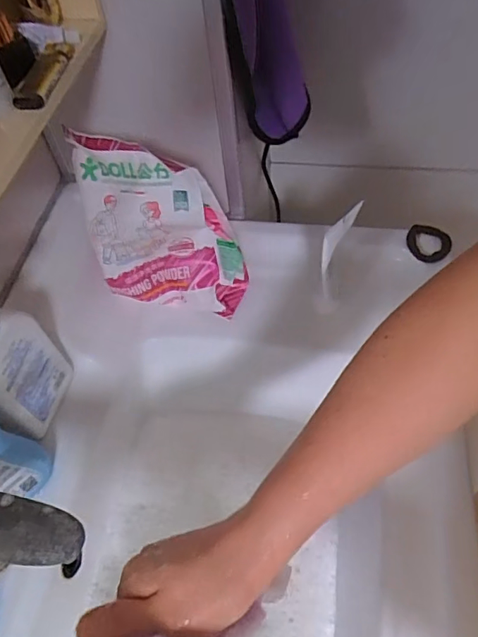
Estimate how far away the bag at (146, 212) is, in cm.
52.7
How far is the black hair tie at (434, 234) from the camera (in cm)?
59.5
